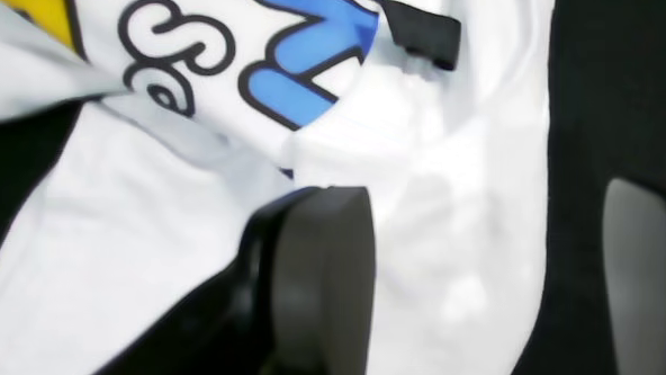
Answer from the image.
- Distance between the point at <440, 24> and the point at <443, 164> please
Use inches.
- Around 2.3 inches
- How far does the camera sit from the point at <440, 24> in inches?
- Around 10.1 inches
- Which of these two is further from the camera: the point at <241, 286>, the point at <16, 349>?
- The point at <16, 349>
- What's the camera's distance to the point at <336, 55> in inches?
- Around 9.9 inches
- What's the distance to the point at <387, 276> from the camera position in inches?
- Around 9.3 inches
